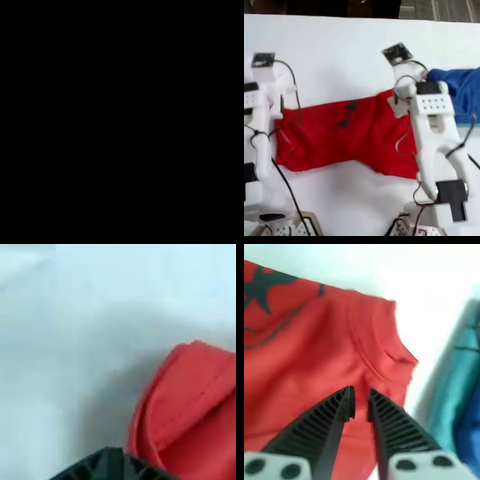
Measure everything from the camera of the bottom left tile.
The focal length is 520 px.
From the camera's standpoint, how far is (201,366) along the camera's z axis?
0.484 feet

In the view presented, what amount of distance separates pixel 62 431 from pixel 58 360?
2.3 cm

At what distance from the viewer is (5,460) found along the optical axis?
0.562 ft

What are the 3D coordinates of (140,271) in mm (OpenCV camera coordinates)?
(7, -27, 157)

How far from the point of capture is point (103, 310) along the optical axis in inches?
6.30

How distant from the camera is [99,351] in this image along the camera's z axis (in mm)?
162

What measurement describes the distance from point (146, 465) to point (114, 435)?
46 millimetres

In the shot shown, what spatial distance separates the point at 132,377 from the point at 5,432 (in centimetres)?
4.5

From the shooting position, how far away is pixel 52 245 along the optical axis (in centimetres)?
15.5

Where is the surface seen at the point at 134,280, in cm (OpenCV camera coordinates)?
(0.5, -2.4, 15.8)

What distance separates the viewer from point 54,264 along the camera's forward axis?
15.9 cm

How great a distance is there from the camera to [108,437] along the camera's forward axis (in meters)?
0.17

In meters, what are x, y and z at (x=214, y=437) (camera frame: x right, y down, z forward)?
(0.028, 0.022, 0.149)

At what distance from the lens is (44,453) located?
0.556ft

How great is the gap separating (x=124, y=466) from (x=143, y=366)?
4.6cm

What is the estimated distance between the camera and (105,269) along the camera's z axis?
0.518ft

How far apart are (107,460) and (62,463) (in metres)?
0.05
